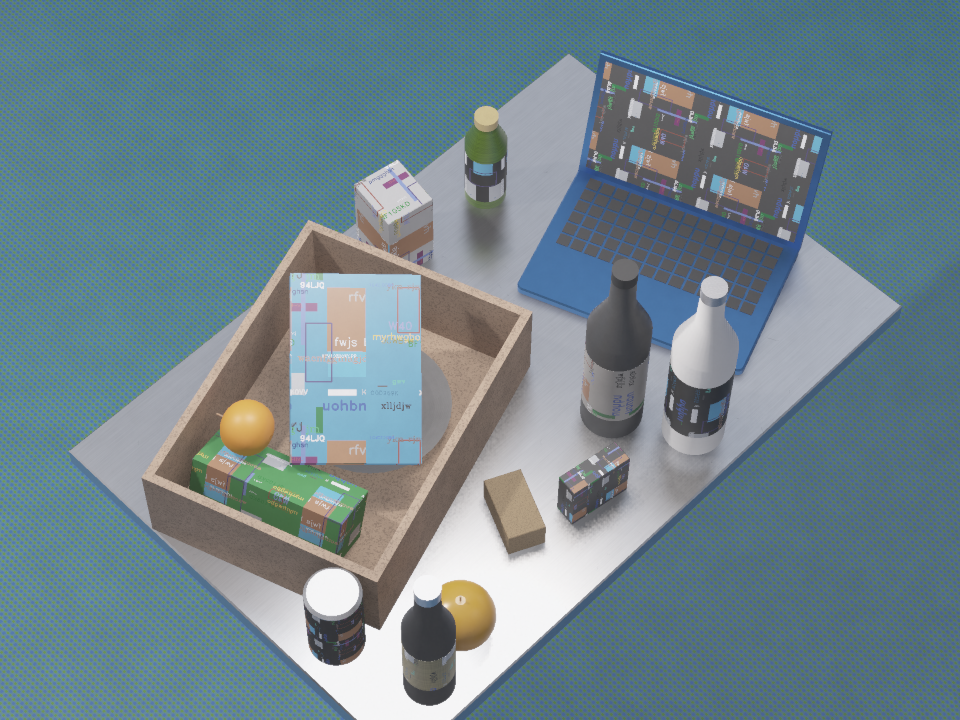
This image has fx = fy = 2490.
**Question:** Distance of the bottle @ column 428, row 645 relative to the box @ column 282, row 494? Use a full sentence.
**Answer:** In the real scene, the box @ column 282, row 494 and the bottle @ column 428, row 645 are separated by 0.28 meters, point to point.

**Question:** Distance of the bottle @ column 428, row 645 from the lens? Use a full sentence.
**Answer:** The distance between the lens and the bottle @ column 428, row 645 is 2.67 meters.

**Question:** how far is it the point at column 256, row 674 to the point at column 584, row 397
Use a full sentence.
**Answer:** The vector from the point at column 256, row 674 to the point at column 584, row 397 has a length of 1.00 meters.

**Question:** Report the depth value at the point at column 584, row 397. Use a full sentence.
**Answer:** Along the camera's viewing axis, the point at column 584, row 397 is 2.95 meters out.

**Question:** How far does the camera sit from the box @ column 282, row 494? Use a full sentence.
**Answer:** Seen from the camera, the box @ column 282, row 494 lies at a depth of 2.83 meters.

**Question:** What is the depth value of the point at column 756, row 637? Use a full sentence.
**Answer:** The range from the camera to the point at column 756, row 637 is 3.77 meters.

